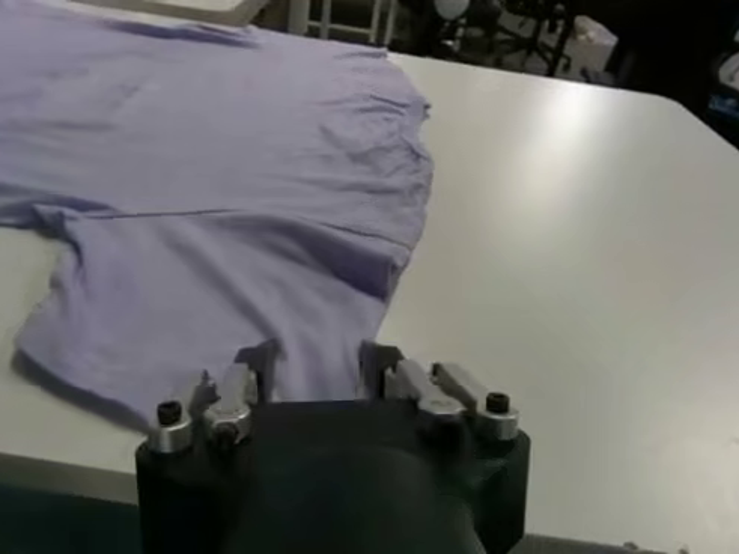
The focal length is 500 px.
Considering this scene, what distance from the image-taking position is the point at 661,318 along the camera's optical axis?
36.0cm

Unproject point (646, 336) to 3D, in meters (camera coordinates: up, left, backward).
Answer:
(-0.040, -0.183, -0.343)

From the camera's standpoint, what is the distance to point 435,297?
0.333 meters

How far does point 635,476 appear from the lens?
10.45 inches

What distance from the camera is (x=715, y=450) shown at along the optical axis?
28.6 cm

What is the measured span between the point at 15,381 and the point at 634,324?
374 mm

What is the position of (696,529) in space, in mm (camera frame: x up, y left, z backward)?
(-123, -158, -251)

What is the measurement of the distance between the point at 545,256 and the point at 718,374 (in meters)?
0.131

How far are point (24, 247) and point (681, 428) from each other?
0.408 meters

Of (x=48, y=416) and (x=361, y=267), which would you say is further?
(x=361, y=267)

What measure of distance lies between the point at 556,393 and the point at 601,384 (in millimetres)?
33

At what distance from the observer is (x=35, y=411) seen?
227 mm

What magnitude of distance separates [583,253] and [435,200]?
0.121m

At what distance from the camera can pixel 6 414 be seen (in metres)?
0.223

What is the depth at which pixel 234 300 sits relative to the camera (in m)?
0.295

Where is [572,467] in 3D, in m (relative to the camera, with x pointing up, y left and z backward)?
(-0.098, -0.104, -0.261)

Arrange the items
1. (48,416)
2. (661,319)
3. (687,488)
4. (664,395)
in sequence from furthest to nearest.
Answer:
(661,319) > (664,395) > (687,488) > (48,416)

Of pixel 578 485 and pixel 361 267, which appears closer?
pixel 578 485

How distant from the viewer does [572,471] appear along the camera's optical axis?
10.23 inches

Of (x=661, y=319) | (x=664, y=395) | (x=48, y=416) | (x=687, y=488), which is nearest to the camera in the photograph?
(x=48, y=416)

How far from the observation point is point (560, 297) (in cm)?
35.6

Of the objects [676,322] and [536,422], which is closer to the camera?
[536,422]

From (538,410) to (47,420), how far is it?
9.94 inches
